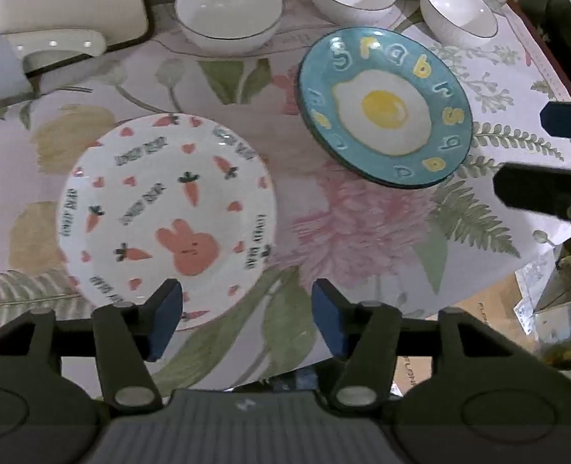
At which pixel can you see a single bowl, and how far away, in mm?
(458,7), 449 mm

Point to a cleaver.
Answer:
(5,69)

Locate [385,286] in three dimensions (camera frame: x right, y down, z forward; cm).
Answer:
(10.0, 5.4, 37.0)

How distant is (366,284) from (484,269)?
0.147 m

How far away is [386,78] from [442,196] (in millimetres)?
149

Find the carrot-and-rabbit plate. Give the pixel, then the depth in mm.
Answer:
(167, 216), 346 mm

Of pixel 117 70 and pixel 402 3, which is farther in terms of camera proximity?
pixel 402 3

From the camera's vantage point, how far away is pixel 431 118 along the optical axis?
0.409 meters

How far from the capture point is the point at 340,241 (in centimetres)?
37.4

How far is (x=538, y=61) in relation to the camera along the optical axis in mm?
519

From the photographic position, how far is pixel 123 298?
31.3 cm

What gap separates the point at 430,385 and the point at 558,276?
162.6 centimetres

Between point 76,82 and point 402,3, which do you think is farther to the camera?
point 402,3

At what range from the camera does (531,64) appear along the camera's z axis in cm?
51.6

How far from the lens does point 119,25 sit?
35.5 cm

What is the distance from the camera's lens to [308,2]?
447 millimetres

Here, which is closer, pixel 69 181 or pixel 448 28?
pixel 69 181

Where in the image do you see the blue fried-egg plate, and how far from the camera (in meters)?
[385, 103], 0.402 meters

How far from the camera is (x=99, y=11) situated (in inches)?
12.86

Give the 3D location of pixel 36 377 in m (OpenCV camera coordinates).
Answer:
(-0.047, 0.029, 0.058)

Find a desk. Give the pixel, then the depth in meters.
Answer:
(491, 54), 0.494 meters

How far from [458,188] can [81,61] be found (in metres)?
0.465
